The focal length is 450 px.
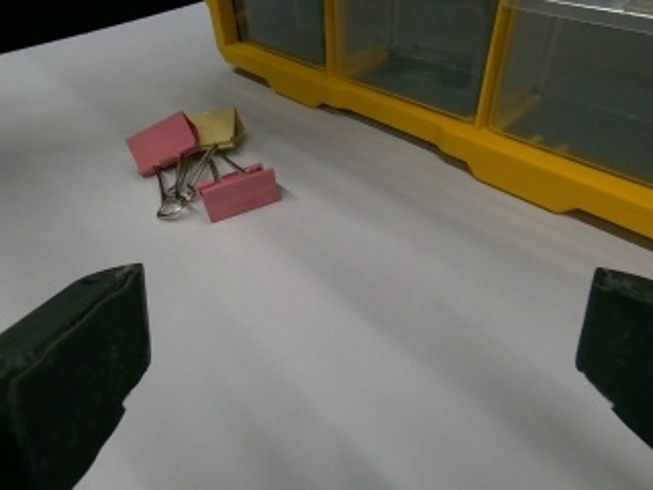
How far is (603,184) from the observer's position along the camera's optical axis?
214mm

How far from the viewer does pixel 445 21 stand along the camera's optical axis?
0.239 m

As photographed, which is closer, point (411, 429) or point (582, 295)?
point (411, 429)

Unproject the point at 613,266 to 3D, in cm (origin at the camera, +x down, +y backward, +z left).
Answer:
(1.0, -20.7, -13.2)

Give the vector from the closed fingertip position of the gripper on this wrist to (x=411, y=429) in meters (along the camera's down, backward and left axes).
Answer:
(0.058, -0.044, -0.023)

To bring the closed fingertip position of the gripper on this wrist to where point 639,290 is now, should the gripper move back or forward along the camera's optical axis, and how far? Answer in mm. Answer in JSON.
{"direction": "back", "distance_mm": 34}

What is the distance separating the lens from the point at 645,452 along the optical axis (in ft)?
0.481

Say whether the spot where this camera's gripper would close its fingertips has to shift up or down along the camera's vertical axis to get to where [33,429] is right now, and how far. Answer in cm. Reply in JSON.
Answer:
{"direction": "down", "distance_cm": 1.7}

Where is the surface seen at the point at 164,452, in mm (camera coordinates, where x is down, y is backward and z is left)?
(73, -155, 57)

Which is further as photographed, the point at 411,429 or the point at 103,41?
the point at 103,41

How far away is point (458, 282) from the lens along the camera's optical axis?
20.5cm

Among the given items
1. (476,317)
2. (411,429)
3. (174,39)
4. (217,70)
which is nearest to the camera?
(411,429)

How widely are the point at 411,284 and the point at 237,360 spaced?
0.084 metres

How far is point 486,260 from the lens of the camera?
21.4 centimetres

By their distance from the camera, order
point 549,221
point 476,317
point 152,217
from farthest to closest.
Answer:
point 152,217, point 549,221, point 476,317

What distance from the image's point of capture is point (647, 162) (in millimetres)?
205

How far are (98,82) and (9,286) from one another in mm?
263

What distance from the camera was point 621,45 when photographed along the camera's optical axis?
18.9cm

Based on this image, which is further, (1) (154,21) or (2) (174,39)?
(1) (154,21)

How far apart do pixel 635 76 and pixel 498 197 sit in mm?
82

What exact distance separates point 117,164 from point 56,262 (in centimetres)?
9.5

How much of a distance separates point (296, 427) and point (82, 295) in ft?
0.352

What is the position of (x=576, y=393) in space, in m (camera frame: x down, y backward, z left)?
(0.054, -0.163, -0.091)

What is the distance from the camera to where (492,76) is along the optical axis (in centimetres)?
23.4

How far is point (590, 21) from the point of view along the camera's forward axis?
181 mm

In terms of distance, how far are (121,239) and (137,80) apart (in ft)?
0.761

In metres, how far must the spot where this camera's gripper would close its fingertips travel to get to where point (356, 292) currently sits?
0.093
